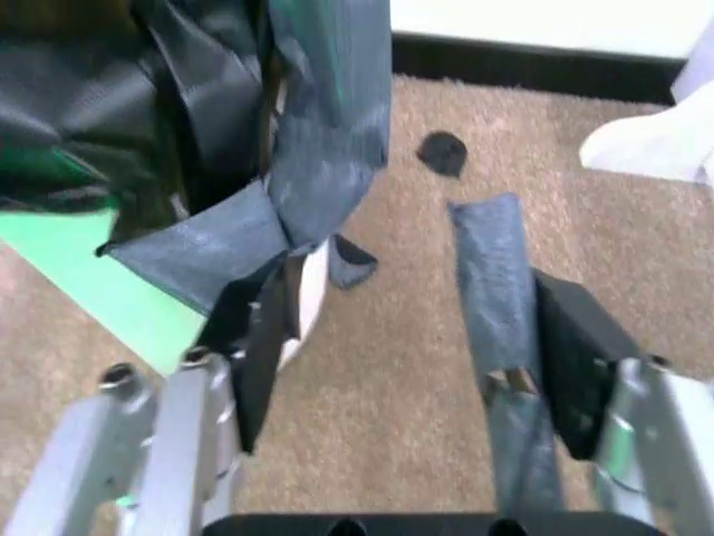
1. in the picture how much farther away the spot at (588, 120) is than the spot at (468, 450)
7.4 inches
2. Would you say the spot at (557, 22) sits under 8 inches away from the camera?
no
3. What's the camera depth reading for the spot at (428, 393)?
14.0 inches
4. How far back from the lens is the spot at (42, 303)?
15.3 inches
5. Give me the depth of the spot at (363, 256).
16.5 inches
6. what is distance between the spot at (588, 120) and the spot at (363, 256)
14.9 inches
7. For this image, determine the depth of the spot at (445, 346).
14.9 inches
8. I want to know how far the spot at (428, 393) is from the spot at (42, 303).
16.4 inches
